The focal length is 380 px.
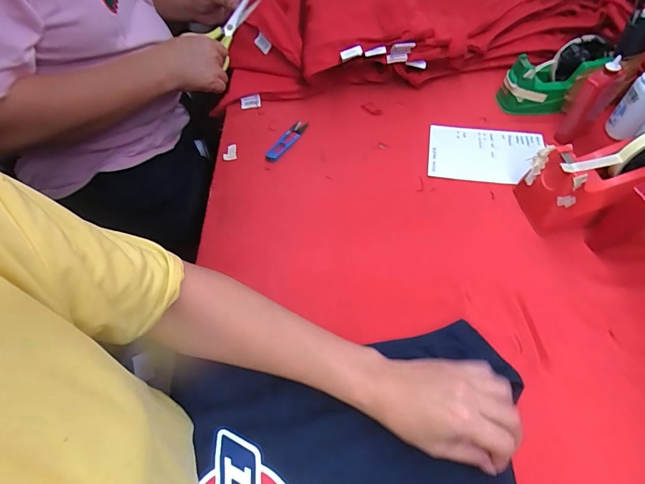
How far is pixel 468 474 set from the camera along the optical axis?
339 millimetres

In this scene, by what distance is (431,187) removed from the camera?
0.54 meters

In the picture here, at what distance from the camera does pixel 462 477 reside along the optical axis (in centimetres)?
33.7

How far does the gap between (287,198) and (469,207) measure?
251 mm

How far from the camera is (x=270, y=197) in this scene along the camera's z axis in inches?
21.72

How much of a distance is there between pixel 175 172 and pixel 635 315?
70.6 cm

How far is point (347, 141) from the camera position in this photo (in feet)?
1.96

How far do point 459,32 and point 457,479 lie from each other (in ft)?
2.10

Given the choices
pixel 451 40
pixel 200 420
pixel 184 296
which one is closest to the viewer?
pixel 184 296

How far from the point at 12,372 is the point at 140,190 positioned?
1.727 ft

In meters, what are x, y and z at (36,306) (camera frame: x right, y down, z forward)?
(-0.157, 0.035, 0.204)

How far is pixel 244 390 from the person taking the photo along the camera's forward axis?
38.9 cm

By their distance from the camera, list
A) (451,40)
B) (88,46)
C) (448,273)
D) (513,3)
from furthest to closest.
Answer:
(513,3) → (451,40) → (88,46) → (448,273)

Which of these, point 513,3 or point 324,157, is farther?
point 513,3

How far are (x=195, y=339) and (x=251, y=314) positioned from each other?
55 millimetres

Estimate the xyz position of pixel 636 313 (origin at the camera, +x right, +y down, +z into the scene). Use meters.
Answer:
(0.356, 0.082, 0.438)

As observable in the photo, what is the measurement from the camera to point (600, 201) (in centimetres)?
45.3

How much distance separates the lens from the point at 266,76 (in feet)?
2.31

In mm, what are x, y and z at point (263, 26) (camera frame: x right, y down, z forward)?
(-104, -381, 672)

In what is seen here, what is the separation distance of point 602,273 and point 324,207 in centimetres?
35.2

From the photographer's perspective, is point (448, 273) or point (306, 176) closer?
point (448, 273)

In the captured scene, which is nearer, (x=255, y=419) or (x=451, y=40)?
(x=255, y=419)

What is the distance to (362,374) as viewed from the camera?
328mm
